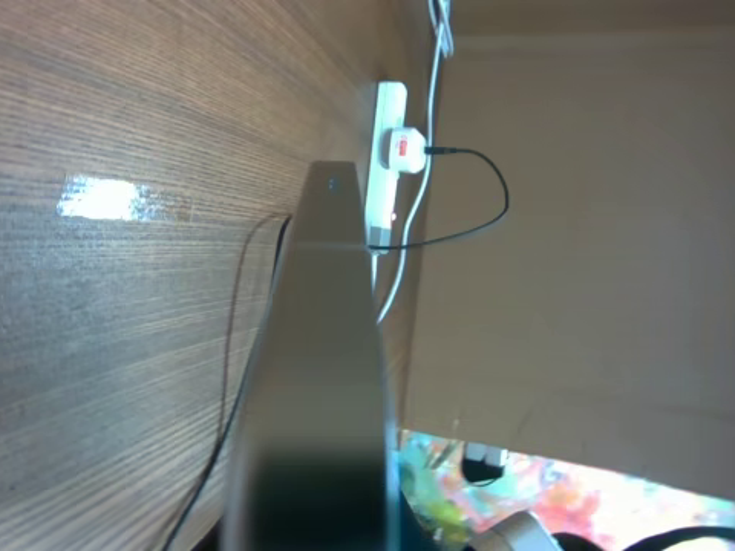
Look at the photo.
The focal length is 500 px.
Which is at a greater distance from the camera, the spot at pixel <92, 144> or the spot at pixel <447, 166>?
The spot at pixel <447, 166>

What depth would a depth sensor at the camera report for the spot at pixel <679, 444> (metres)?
0.890 m

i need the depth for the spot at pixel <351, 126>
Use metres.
0.517 m

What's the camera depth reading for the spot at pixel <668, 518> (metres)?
2.304 m

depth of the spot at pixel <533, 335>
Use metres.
0.939 m

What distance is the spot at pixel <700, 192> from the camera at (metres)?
0.855 m

